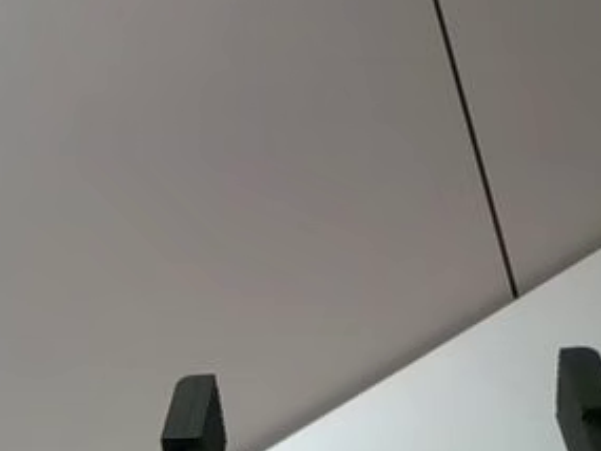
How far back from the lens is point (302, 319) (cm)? Somewhere near 55cm.
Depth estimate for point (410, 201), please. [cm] It's roughly 56cm from the lens.
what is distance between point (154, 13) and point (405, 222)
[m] That's roughly 0.22m.
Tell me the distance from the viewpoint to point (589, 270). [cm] 60cm or so.
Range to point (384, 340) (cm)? About 58cm.
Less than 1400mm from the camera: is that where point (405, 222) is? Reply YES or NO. YES
